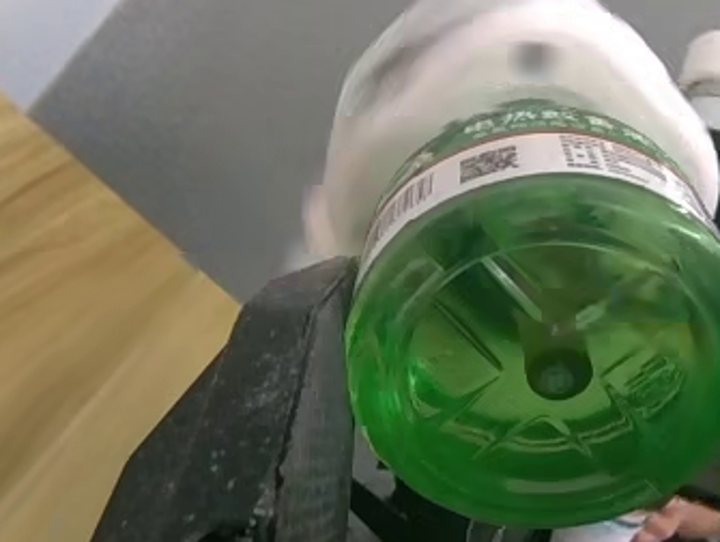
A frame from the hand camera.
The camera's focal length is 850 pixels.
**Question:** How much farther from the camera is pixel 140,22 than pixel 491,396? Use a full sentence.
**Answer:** Taking pixel 491,396 as the reference, pixel 140,22 is farther away by 64.4 cm.

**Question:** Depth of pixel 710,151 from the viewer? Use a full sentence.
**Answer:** Pixel 710,151 is at a depth of 11.7 cm.

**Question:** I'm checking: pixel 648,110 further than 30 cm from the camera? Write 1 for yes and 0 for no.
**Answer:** 0

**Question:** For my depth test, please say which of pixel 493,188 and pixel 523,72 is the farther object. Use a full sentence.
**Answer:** From the camera's viewpoint, the farther of pixel 493,188 and pixel 523,72 is pixel 523,72.

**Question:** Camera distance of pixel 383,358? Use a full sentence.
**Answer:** The photo places pixel 383,358 at a depth of 9.1 cm.

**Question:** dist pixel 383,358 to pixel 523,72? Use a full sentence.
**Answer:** distance from pixel 383,358 to pixel 523,72 is roughly 4.5 cm

